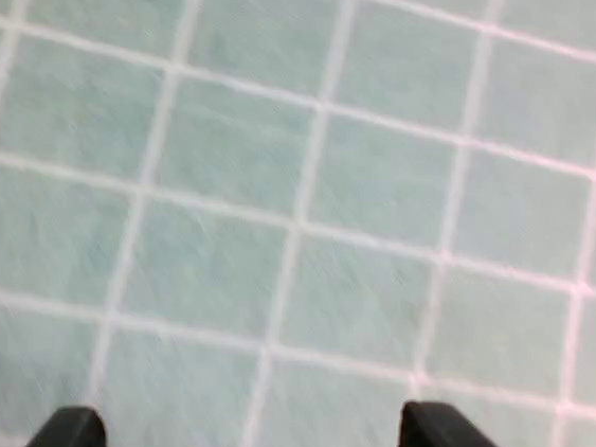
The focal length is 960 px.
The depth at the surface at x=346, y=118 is 29 centimetres.
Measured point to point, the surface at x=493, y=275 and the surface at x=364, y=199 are 5 centimetres apart.
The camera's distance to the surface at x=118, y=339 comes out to 26 centimetres.
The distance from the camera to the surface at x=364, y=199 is 29 centimetres.
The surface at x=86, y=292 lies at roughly 26 centimetres from the camera.
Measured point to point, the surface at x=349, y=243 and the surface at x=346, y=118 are 4 centimetres apart.
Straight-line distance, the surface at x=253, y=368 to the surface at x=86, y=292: 5 centimetres.
